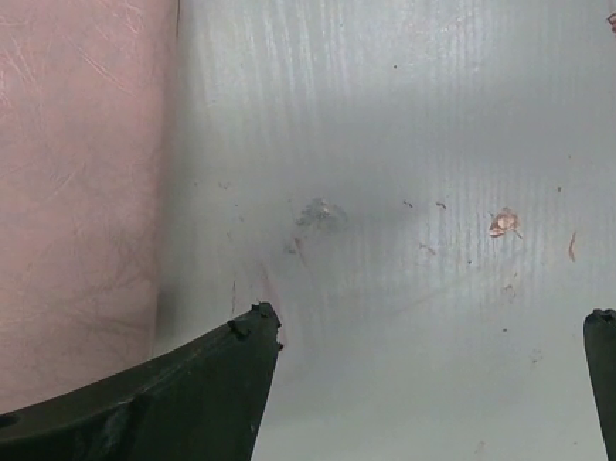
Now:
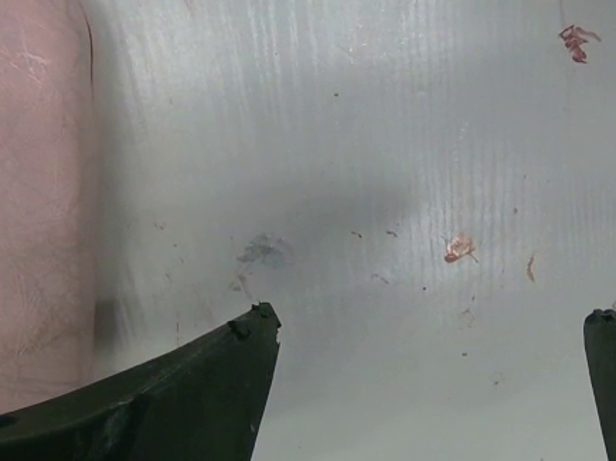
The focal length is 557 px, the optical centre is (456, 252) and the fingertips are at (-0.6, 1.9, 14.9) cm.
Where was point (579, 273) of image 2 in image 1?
out of view
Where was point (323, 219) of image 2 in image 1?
[377, 188]
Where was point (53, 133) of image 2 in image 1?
[143, 80]
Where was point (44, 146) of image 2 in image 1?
[135, 94]
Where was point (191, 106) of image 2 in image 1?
[260, 71]
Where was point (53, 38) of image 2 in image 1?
out of view
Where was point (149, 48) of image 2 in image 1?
[225, 13]
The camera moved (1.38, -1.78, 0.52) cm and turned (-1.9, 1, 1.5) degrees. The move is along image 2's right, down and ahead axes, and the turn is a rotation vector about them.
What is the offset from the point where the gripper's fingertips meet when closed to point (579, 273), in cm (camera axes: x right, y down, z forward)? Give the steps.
Same point in image 1: out of view, so can't triangulate
Estimated depth ≈ 24.4 cm
Right of the camera = (x - centre x) * depth / focal length = (579 - 456) * 24.4 / 557 = 5.4 cm
Down from the camera = (y - centre y) * depth / focal length = (273 - 252) * 24.4 / 557 = 0.9 cm
From the fingertips = (right, down, depth) - fingertips = (5.4, 0.9, 24.4) - (-0.6, 1.9, 14.9) = (6.0, -1.0, 9.5) cm
Between the fingers? no
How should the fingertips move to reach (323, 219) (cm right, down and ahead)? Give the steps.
Same point in image 1: (377, 188)
Lens distortion: small
Corrected for the turn = (377, 188) rotated by (1.9, -1, -1.5) degrees = (365, 171)
Shift in y = 171 - 219 = -48 px
Pixels from centre = 171 - 252 = -81 px
Depth = (focal length * move down - pixels from centre * move ahead) / shift = (557 * (-1.78) - (-81) * 0.52) / (-48) = (-991.46 - (-42.12)) / (-48) = -949.34 / (-48) = 19.8 cm
Right of the camera = (x - centre x) * depth / focal length = (323 - 456) * 19.8 / 557 = -4.7 cm
Down from the camera = (y - centre y) * depth / focal length = (219 - 252) * 19.8 / 557 = -1.2 cm
From the fingertips = (right, down, depth) - fingertips = (-4.7, -1.2, 19.8) - (-0.6, 1.9, 14.9) = (-4.1, -3.1, 4.9) cm
Between the fingers? no
